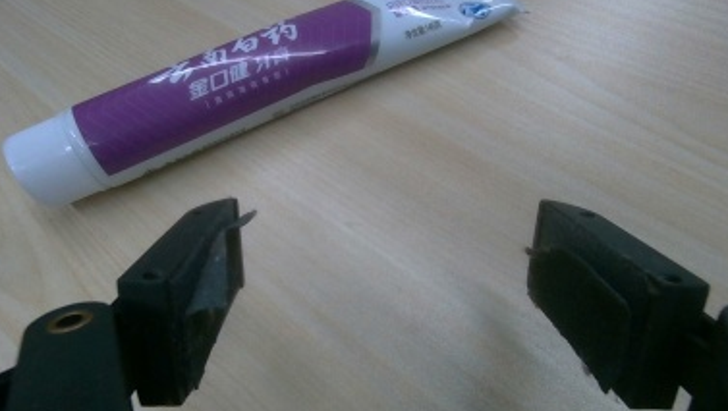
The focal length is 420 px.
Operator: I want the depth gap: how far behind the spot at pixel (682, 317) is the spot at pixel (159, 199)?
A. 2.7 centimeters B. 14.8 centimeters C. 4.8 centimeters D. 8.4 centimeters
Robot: D. 8.4 centimeters
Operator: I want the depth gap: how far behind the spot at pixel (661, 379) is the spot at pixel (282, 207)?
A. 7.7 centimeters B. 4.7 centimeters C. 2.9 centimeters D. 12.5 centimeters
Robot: A. 7.7 centimeters
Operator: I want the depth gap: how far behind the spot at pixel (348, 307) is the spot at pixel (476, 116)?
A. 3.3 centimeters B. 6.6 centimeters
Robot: A. 3.3 centimeters
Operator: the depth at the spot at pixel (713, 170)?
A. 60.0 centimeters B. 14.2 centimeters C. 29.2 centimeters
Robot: B. 14.2 centimeters
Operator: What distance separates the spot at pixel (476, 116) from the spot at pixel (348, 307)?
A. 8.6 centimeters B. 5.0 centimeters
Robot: A. 8.6 centimeters
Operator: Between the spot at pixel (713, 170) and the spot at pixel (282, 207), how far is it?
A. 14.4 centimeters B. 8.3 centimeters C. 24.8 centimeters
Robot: A. 14.4 centimeters
